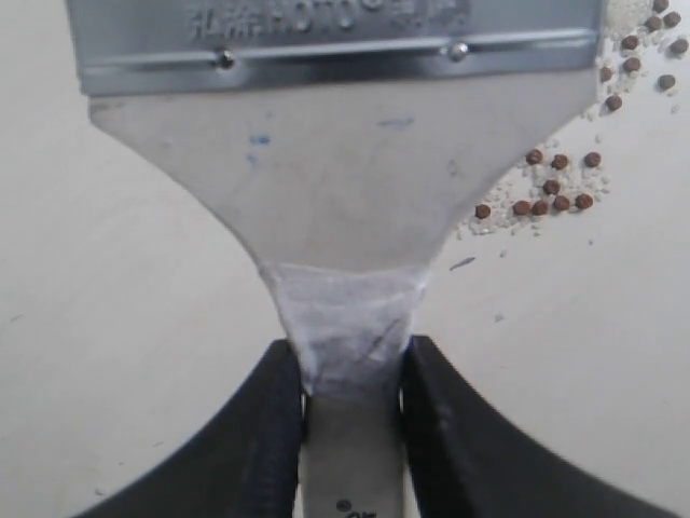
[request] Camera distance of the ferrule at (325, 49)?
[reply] Around 0.090 metres.
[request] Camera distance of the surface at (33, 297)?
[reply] Around 0.233 metres.
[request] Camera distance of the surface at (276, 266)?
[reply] Around 0.103 metres.
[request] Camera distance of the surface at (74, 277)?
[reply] Around 0.235 metres.
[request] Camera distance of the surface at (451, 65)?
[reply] Around 0.090 metres.
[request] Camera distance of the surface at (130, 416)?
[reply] Around 0.238 metres.
